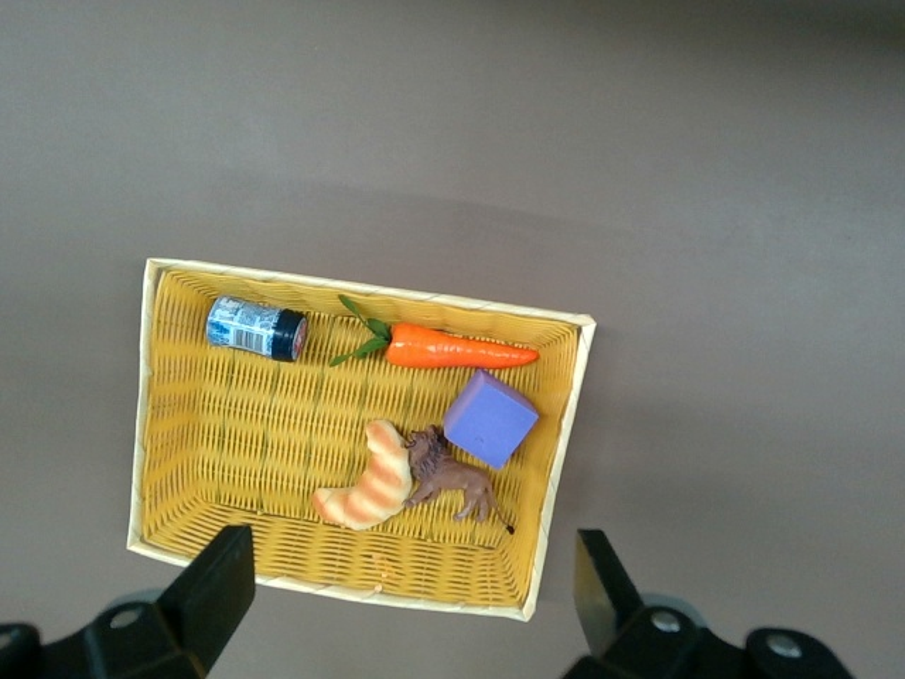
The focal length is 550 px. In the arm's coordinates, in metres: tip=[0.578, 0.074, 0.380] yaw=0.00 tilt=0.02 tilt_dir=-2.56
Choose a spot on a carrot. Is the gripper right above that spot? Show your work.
Carrot: pixel (460, 347)
Going straight down, the gripper lands at: (446, 359)
Gap right in the image: about 0.013 m
Gap up in the image: about 0.011 m
Image right, in the arm's axes = (cos(yaw), sin(yaw)) = (cos(0.00), sin(0.00)) = (1.000, 0.000)
Image up, in the arm's axes = (-sin(yaw), cos(yaw)) = (0.000, 1.000)
Move = gap right * image right + gap up * image up = 0.013 * (1.000, 0.000) + 0.011 * (0.000, 1.000) = (0.013, 0.011) m
New position = tip + move = (0.578, 0.074) + (0.013, 0.011) = (0.591, 0.085) m
Length of the move = sqrt(0.013^2 + 0.011^2) = 0.017 m
Lined up (within 0.02 m)? 0.017 < 0.02, so yes
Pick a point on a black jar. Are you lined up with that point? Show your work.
Black jar: pixel (256, 326)
Going straight down, the gripper lands at: (446, 359)
Gap right in the image: about -0.167 m
Gap up in the image: about 0.035 m
Image right, in the arm's axes = (cos(yaw), sin(yaw)) = (cos(0.00), sin(0.00)) = (1.000, 0.000)
Image up, in the arm's axes = (-sin(yaw), cos(yaw)) = (0.000, 1.000)
Move = gap right * image right + gap up * image up = -0.167 * (1.000, 0.000) + 0.035 * (0.000, 1.000) = (-0.167, 0.035) m
New position = tip + move = (0.578, 0.074) + (-0.167, 0.035) = (0.411, 0.109) m
Length of the move = sqrt((-0.167)^2 + 0.035^2) = 0.171 m
Lined up (within 0.02 m)? 0.171 >= 0.02, so no
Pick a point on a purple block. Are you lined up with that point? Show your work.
Purple block: pixel (491, 419)
Going straight down, the gripper lands at: (446, 359)
Gap right in the image: about 0.039 m
Gap up in the image: about -0.049 m
Image right, in the arm's axes = (cos(yaw), sin(yaw)) = (cos(0.00), sin(0.00)) = (1.000, 0.000)
Image up, in the arm's axes = (-sin(yaw), cos(yaw)) = (0.000, 1.000)
Move = gap right * image right + gap up * image up = 0.039 * (1.000, 0.000) + (-0.049) * (0.000, 1.000) = (0.039, -0.049) m
New position = tip + move = (0.578, 0.074) + (0.039, -0.049) = (0.617, 0.025) m
Length of the move = sqrt(0.039^2 + (-0.049)^2) = 0.063 m
Lined up (within 0.02 m)? 0.063 >= 0.02, so no
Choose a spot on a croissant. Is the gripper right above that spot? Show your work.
Croissant: pixel (366, 478)
Going straight down, the gripper lands at: (446, 359)
Gap right in the image: about -0.079 m
Gap up in the image: about -0.117 m
Image right, in the arm's axes = (cos(yaw), sin(yaw)) = (cos(0.00), sin(0.00)) = (1.000, 0.000)
Image up, in the arm's axes = (-sin(yaw), cos(yaw)) = (0.000, 1.000)
Move = gap right * image right + gap up * image up = -0.079 * (1.000, 0.000) + (-0.117) * (0.000, 1.000) = (-0.079, -0.117) m
New position = tip + move = (0.578, 0.074) + (-0.079, -0.117) = (0.499, -0.043) m
Length of the move = sqrt((-0.079)^2 + (-0.117)^2) = 0.141 m
Lined up (within 0.02 m)? 0.141 >= 0.02, so no
